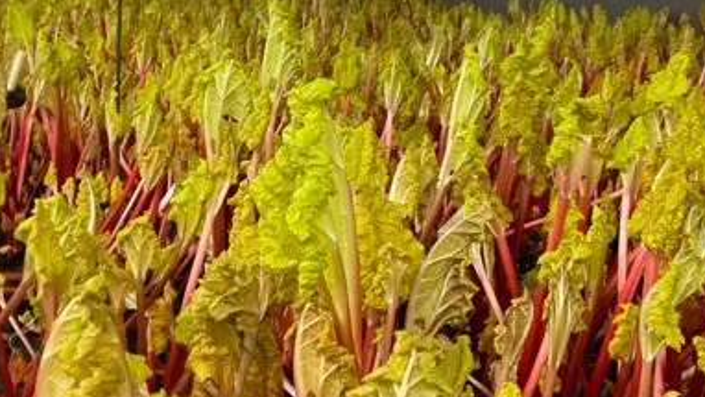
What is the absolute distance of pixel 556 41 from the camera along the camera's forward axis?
2713 millimetres

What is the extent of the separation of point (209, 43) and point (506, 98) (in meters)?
1.07

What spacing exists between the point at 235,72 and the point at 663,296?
0.72m

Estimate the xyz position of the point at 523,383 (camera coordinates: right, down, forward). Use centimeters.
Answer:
(17, 19, 92)

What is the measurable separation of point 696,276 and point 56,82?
1420 mm

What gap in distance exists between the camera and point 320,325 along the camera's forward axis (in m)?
0.68

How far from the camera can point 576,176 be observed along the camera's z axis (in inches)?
44.4

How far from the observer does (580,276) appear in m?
0.80

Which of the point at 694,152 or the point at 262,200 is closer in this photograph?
the point at 262,200

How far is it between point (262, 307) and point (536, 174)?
804mm

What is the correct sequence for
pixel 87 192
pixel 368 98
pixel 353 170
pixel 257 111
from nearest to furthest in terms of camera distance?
pixel 353 170 < pixel 87 192 < pixel 257 111 < pixel 368 98

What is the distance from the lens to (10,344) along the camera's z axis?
1.16m

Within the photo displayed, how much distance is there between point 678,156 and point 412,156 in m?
0.31

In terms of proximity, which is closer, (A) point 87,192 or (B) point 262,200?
(B) point 262,200

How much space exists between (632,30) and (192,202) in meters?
2.34

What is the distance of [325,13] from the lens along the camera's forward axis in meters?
3.50

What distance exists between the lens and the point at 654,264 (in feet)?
3.06

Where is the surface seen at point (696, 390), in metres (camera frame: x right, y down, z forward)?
(0.38, 0.21, 1.00)

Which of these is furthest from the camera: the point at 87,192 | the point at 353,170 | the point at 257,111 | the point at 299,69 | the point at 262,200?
the point at 299,69

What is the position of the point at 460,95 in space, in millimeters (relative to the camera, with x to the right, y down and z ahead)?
(140, -134, 1174)

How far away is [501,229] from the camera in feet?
3.75

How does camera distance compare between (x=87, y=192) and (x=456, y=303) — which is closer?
(x=456, y=303)

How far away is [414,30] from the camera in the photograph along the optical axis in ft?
10.7
